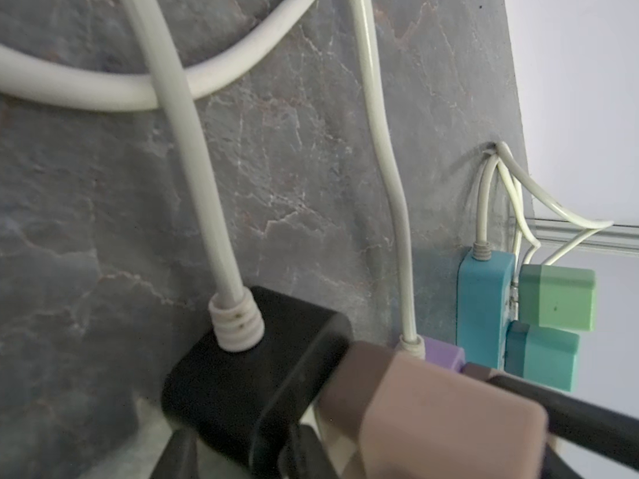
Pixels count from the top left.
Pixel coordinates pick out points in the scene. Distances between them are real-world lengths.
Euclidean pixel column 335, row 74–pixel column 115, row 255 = 11.0 centimetres
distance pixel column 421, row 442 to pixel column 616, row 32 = 46.4 centimetres
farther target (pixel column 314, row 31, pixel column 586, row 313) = Pixel column 586, row 313
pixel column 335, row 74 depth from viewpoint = 15.5 centimetres
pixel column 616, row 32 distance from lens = 42.1 centimetres
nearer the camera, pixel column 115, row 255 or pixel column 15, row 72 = Pixel column 15, row 72
